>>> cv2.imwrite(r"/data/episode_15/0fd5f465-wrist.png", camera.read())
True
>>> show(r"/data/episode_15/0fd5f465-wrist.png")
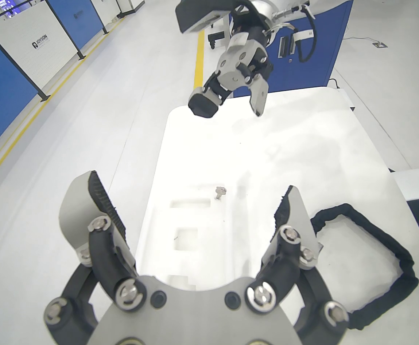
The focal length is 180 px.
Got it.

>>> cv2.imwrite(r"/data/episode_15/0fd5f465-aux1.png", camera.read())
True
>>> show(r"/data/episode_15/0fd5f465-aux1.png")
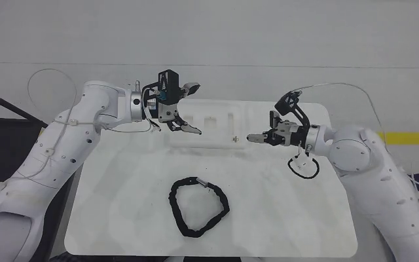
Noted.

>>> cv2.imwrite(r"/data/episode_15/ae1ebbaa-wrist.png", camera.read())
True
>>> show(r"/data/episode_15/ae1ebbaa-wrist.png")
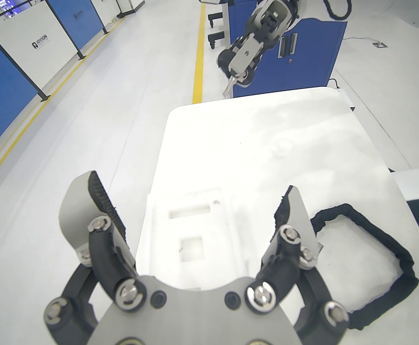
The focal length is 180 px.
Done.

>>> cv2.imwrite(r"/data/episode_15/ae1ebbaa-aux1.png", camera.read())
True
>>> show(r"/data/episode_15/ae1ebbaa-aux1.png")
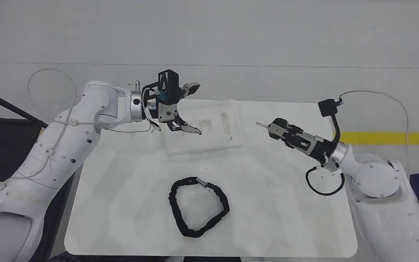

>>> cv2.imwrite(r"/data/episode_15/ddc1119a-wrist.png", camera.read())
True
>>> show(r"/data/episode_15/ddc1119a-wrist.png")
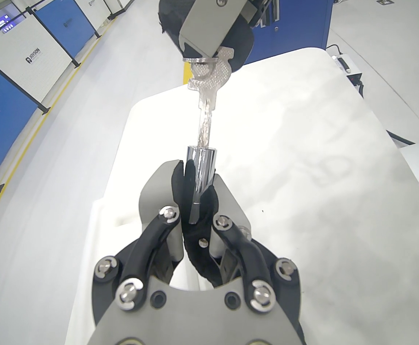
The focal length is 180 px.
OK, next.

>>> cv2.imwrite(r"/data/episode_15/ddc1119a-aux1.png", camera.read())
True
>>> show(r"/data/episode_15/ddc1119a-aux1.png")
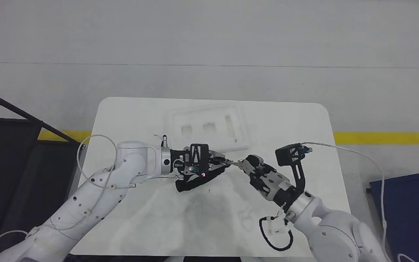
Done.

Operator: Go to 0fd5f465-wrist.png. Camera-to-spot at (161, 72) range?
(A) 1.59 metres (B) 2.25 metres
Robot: (B) 2.25 metres
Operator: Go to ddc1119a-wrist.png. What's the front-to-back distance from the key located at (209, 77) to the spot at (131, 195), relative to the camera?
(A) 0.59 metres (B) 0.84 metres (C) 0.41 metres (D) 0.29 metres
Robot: (D) 0.29 metres
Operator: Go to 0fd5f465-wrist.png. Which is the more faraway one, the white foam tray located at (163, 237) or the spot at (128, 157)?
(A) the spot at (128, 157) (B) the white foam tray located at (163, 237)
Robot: (A) the spot at (128, 157)
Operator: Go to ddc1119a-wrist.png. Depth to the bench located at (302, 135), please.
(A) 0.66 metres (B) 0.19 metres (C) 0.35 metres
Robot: (C) 0.35 metres
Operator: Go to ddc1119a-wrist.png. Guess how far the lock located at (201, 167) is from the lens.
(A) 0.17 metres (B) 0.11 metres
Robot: (B) 0.11 metres
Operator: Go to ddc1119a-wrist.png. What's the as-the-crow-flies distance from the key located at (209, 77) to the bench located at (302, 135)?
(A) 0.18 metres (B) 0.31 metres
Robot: (B) 0.31 metres
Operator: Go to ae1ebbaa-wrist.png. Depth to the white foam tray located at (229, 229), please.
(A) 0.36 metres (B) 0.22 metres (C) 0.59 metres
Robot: (A) 0.36 metres
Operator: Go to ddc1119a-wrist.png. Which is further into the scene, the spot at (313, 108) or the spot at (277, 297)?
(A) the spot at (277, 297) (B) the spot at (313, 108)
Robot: (B) the spot at (313, 108)
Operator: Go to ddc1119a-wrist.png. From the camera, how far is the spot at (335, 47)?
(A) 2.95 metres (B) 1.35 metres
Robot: (B) 1.35 metres
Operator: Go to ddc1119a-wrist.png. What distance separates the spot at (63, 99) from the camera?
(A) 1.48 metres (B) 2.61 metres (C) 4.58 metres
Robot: (B) 2.61 metres
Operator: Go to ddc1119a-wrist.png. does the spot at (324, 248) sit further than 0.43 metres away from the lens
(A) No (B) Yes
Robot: (A) No
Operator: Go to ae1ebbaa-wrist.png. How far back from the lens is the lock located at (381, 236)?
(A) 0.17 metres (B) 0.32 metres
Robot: (B) 0.32 metres
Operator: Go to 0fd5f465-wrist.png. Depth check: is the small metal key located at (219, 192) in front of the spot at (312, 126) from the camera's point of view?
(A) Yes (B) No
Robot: (A) Yes
